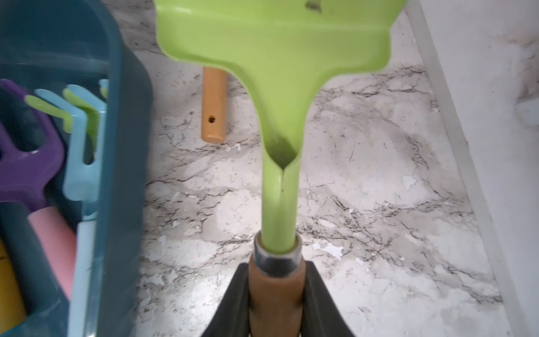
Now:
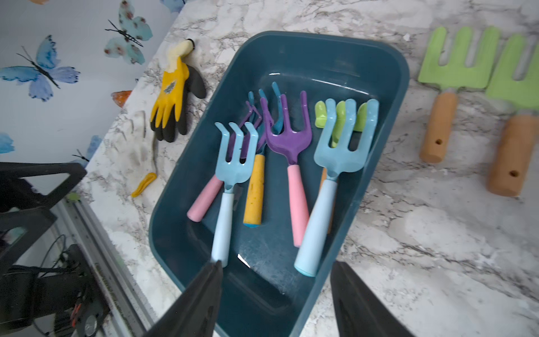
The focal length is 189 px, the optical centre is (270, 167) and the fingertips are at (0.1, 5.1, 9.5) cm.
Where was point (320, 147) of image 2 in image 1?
[72, 167]
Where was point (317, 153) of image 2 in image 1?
[69, 178]
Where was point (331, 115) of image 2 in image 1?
[71, 111]
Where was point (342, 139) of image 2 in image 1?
[98, 146]
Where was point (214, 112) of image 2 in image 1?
out of view
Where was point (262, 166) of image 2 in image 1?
out of view
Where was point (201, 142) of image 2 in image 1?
out of view
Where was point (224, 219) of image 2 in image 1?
out of view
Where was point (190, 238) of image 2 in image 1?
out of view
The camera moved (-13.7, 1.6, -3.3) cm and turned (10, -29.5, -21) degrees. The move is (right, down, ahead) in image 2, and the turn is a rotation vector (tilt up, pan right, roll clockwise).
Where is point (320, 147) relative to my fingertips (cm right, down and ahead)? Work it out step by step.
In image 1: (72, 167)
Lens distortion: small
With the camera's turn undone = (72, 167) rotated by (-10, 29.5, 21) degrees = (216, 159)
Disparity in x = 216 - 320 = -104 px
Pixels from centre = 216 - 270 = -54 px
Depth = (focal length * move right - pixels from centre * move ahead) / disparity = (189 * (-13.7) - (-54) * (-3.3)) / (-104) = (-2589.3 - 178.2) / (-104) = -2767.5 / (-104) = 26.6 cm
Right of the camera ≈ 7.0 cm
Down from the camera ≈ -2.6 cm
From the fingertips = (right, down, depth) - fingertips = (7.0, -2.6, 26.6) - (0.1, 5.1, 9.5) = (6.9, -7.7, 17.1) cm
Between the fingers? no
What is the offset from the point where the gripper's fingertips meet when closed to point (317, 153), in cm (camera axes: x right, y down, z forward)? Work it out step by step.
In image 1: (69, 178)
Lens distortion: small
With the camera's turn undone = (69, 178) rotated by (-10, 29.5, 21) degrees = (211, 166)
Disparity in x = 211 - 317 = -106 px
Pixels from centre = 211 - 270 = -59 px
Depth = (focal length * move right - pixels from centre * move ahead) / disparity = (189 * (-13.7) - (-59) * (-3.3)) / (-106) = (-2589.3 - 194.7) / (-106) = -2784 / (-106) = 26.3 cm
Right of the camera = (x - centre x) * depth / focal length = (317 - 270) * 26.3 / 189 = 6.5 cm
Down from the camera = (y - centre y) * depth / focal length = (153 - 167) * 26.3 / 189 = -1.9 cm
From the fingertips = (right, down, depth) - fingertips = (6.5, -1.9, 26.3) - (0.1, 5.1, 9.5) = (6.4, -7.0, 16.8) cm
Between the fingers? no
